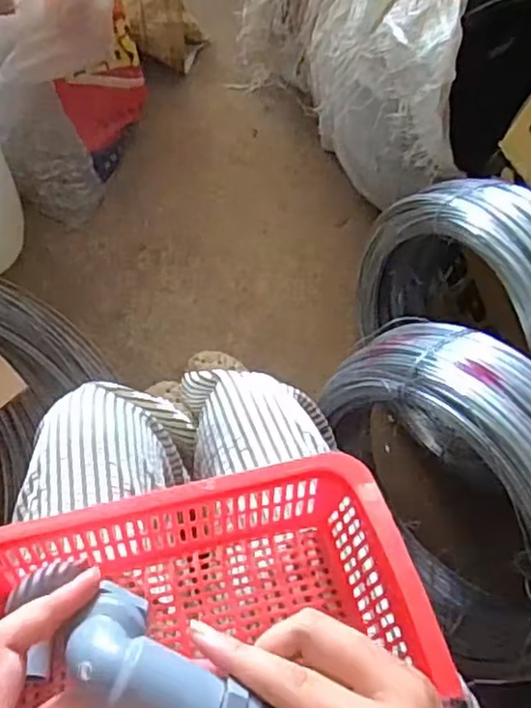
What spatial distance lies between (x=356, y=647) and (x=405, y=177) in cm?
94.2

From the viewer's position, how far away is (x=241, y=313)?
1.138m

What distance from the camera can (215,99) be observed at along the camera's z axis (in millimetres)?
1349

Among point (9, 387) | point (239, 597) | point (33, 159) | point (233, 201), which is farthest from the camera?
point (233, 201)

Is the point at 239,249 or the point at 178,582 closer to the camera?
the point at 178,582

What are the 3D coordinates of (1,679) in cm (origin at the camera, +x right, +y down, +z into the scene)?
(-10.3, 12.7, 24.7)

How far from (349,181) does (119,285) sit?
467 millimetres

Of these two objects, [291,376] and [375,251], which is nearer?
[375,251]

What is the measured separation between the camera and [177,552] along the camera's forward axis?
454 mm

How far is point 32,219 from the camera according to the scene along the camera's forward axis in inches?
44.55

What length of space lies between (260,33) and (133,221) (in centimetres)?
46.4

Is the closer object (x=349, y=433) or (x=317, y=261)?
(x=349, y=433)

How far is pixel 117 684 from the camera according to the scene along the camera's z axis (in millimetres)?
242

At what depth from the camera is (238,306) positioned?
1.142 metres

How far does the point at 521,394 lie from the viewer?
70.8 cm

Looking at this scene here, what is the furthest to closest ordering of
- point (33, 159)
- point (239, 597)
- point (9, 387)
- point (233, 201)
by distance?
point (233, 201), point (33, 159), point (9, 387), point (239, 597)

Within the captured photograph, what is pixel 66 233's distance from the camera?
1149 mm

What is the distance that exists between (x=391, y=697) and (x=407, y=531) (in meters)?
0.775

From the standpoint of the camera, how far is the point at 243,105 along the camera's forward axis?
1.350m

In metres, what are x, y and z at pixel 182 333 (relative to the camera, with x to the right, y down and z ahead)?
(-0.144, -0.035, 1.117)

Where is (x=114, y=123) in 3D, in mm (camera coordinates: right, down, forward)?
(-276, -420, 1163)

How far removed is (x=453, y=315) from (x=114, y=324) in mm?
564

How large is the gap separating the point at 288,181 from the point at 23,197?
496 mm
